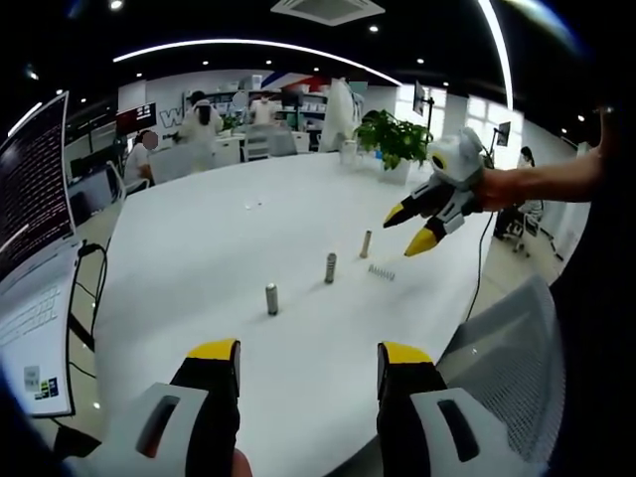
Q: Need the farther of the loose spring at [381, 272] and the point at [201, 147] from the camera.
A: The point at [201, 147]
Q: Find the distance between the point at [405, 154] and the camera. Give it in centimeters.
A: Approx. 79.8cm
Q: Would you say the bare pin at [365, 248] lies more than 20cm from where the camera is?
A: Yes
Q: How much further away from here is the point at [259, 87] than the point at [447, 366]? Give it in centimeters.
A: Approx. 417.6cm
